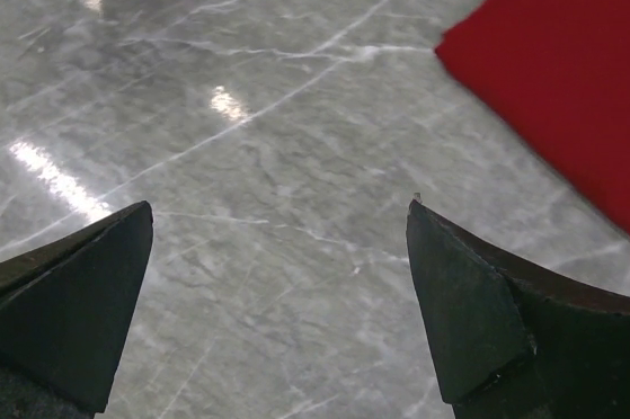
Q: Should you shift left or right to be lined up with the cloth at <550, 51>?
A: Right.
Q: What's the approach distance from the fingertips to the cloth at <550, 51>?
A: Approximately 220 millimeters.
